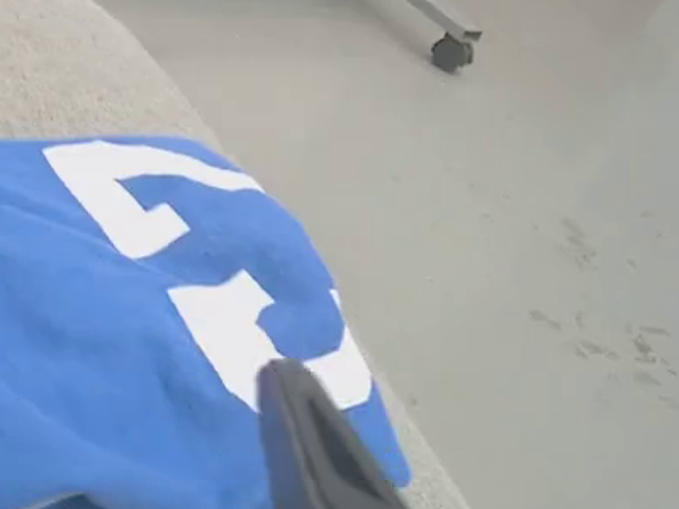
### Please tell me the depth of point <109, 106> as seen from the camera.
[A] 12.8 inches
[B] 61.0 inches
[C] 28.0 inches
A

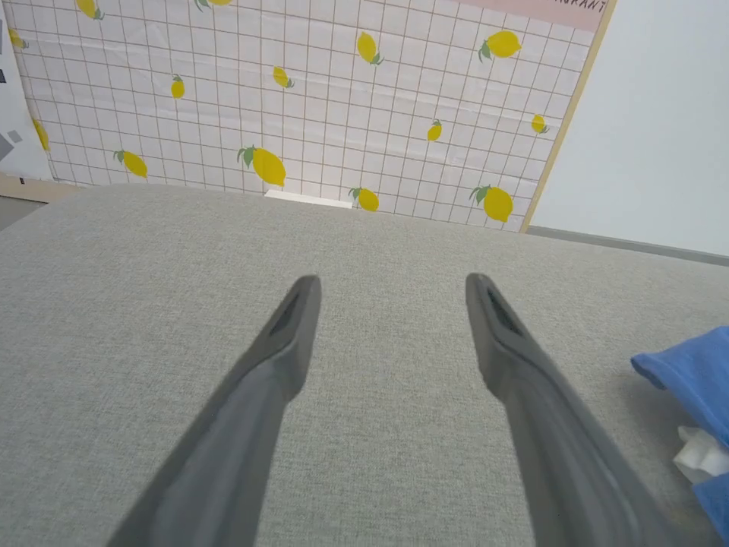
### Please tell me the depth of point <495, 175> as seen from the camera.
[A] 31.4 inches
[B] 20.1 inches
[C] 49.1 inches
A

